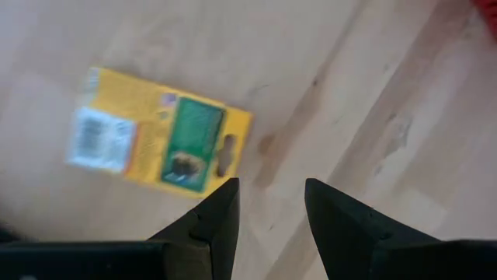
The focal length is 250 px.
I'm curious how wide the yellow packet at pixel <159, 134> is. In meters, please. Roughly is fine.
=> 0.07 meters
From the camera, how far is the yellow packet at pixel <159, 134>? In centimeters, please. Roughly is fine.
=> 17 centimeters
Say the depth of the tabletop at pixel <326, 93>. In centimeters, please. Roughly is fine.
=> 18 centimeters
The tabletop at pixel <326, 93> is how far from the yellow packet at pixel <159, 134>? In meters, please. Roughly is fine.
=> 0.12 meters
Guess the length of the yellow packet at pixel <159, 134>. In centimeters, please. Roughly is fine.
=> 12 centimeters
